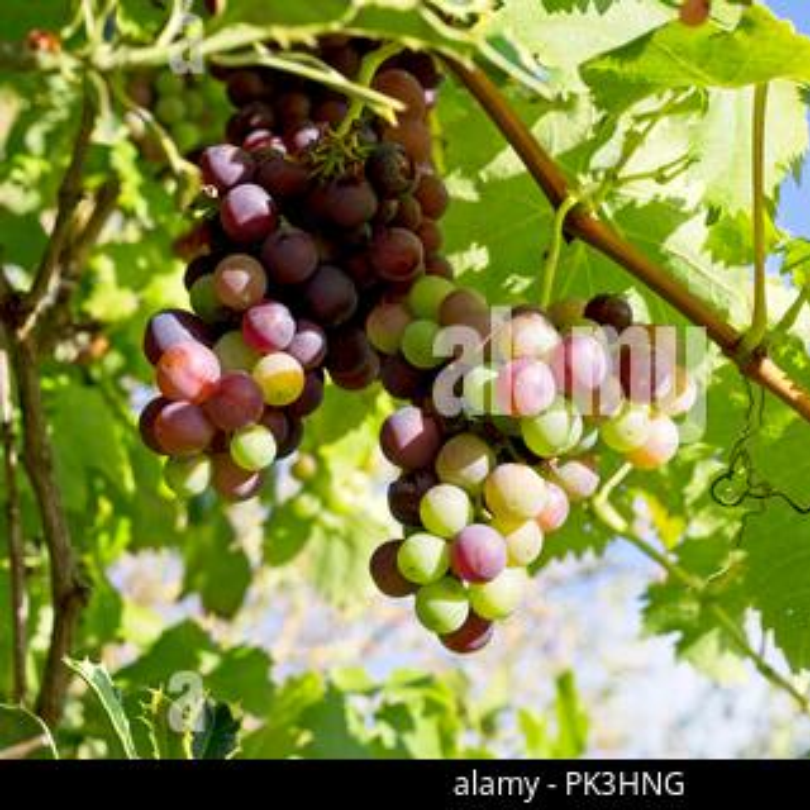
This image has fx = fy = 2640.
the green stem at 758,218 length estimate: 8.6 cm.
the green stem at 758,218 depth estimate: 84.2 cm.
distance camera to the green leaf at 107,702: 82.4 cm.
